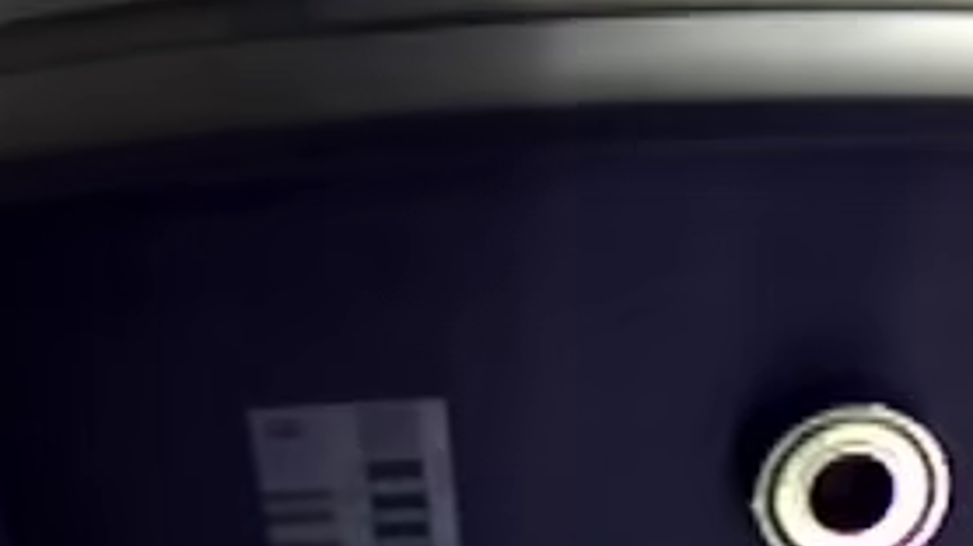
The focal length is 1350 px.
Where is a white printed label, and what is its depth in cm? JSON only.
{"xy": [358, 516], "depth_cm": 24.5}
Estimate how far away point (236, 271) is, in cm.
22.4
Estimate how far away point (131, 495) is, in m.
0.24
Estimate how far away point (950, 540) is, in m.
0.25
